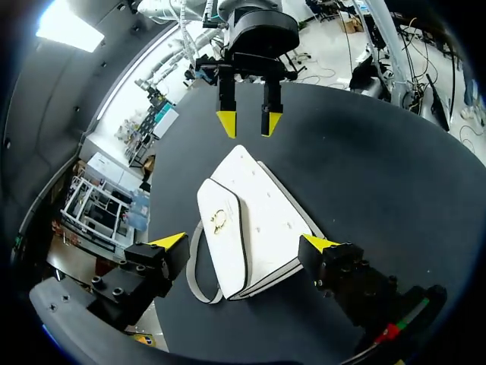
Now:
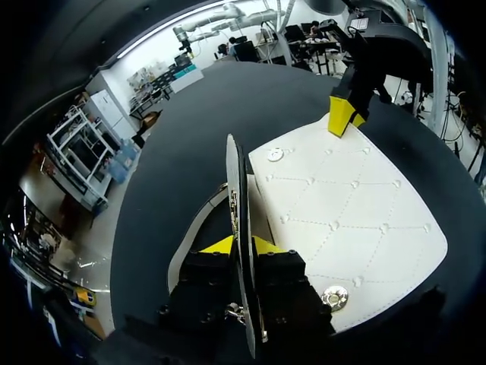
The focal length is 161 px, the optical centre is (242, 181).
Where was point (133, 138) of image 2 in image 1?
[141, 187]
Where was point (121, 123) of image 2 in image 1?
[125, 177]
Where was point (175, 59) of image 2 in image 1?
[150, 101]
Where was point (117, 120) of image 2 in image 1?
[120, 175]
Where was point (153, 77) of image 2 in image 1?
[138, 125]
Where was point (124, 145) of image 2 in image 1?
[135, 196]
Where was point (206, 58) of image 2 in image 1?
[178, 88]
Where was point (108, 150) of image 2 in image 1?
[122, 205]
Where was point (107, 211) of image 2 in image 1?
hidden
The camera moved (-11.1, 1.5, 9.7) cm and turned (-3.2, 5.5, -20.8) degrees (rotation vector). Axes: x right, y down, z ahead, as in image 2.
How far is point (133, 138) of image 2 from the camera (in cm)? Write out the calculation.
Same point in image 1: (141, 187)
Lens distortion: too large to triangulate
Depth by eye ≈ 310.8 cm
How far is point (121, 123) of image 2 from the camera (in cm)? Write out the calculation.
Same point in image 1: (125, 177)
Lens distortion: too large to triangulate
Depth by eye ≈ 361.6 cm
